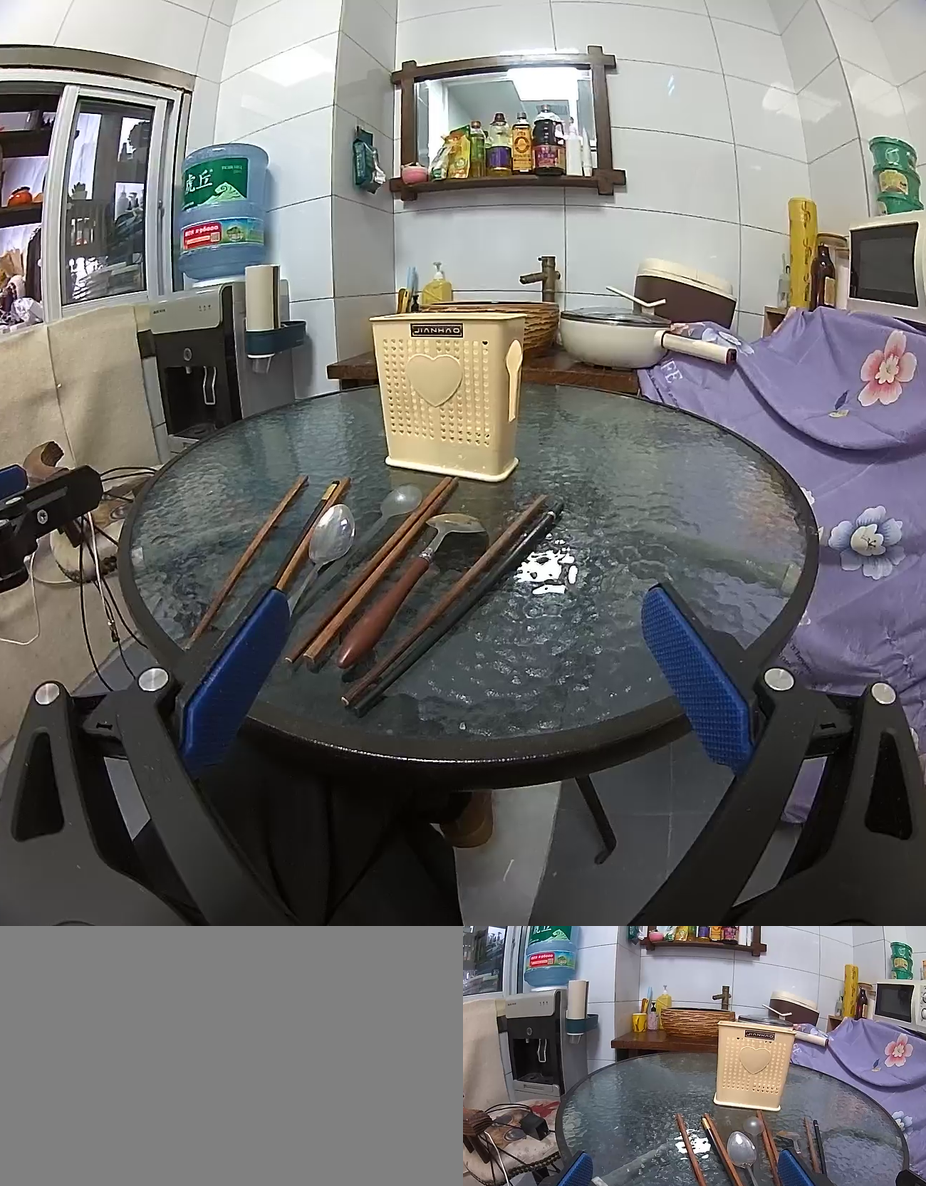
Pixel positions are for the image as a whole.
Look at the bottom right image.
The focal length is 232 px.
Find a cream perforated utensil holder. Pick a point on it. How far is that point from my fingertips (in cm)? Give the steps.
Where the fingertips would meet: pixel (685, 1144), depth: about 13.1 cm
Cream perforated utensil holder: pixel (753, 1071), depth: about 41.2 cm
Ahead = object depth - fingertip depth = 41.2 - 13.1 = 28.1 cm
Right of the fingertips: about 12.4 cm
Down from the fingertips: about -5.7 cm
Straight-line distance = sqrt(ahead^2 + right^2 + down^2) = sqrt(28.1^2 + 12.4^2 + (-5.7)^2) = 31.2 cm
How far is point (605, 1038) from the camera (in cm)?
111.5
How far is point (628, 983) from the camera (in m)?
1.192
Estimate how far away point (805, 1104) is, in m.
0.464
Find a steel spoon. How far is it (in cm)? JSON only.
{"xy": [743, 1156], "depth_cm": 28.2}
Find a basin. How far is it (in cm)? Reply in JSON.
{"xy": [698, 1017], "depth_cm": 101.2}
